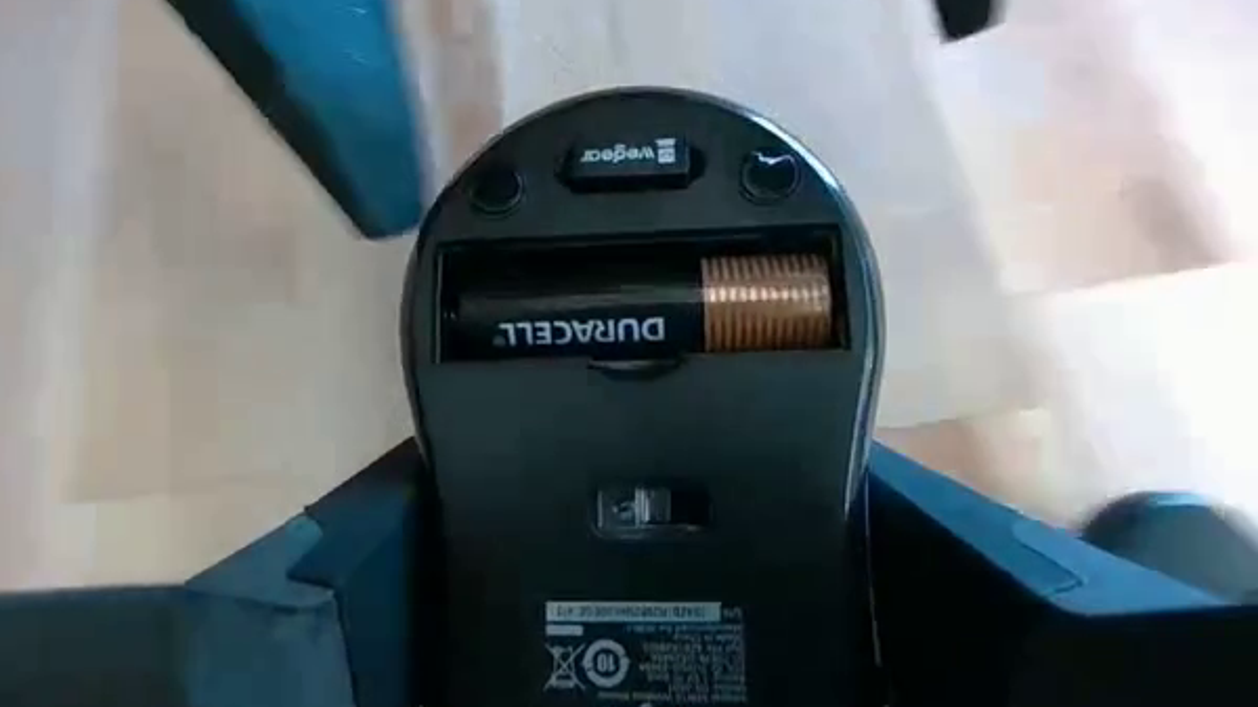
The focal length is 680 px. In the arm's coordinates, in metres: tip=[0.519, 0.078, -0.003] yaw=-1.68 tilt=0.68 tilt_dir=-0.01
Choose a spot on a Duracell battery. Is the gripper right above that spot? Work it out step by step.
Duracell battery: at (613, 305)
Spot straight below the gripper: (652, 461)
Gap right in the image: about -0.005 m
Gap up in the image: about 0.016 m
Image right, in the arm's axes = (cos(yaw), sin(yaw)) = (cos(-1.68), sin(-1.68)) = (-0.109, -0.994)
Image up, in the arm's axes = (-sin(yaw), cos(yaw)) = (0.994, -0.109)
Move = gap right * image right + gap up * image up = -0.005 * (-0.109, -0.994) + 0.016 * (0.994, -0.109) = (0.016, 0.003) m
Goal = tip + move = (0.519, 0.078) + (0.016, 0.003) = (0.535, 0.081) m
Distance to move = sqrt(0.016^2 + 0.003^2) = 0.016 m
Lined up (within 0.02 m)? 0.016 < 0.02, so yes
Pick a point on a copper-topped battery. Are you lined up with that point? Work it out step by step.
Copper-topped battery: at (766, 290)
Spot straight below the gripper: (652, 461)
Gap right in the image: about 0.014 m
Gap up in the image: about 0.018 m
Image right, in the arm's axes = (cos(yaw), sin(yaw)) = (cos(-1.68), sin(-1.68)) = (-0.109, -0.994)
Image up, in the arm's axes = (-sin(yaw), cos(yaw)) = (0.994, -0.109)
Move = gap right * image right + gap up * image up = 0.014 * (-0.109, -0.994) + 0.018 * (0.994, -0.109) = (0.016, -0.016) m
Goal = tip + move = (0.519, 0.078) + (0.016, -0.016) = (0.535, 0.062) m
Distance to move = sqrt(0.016^2 + (-0.016)^2) = 0.023 m
Lined up (within 0.02 m)? 0.023 >= 0.02, so no
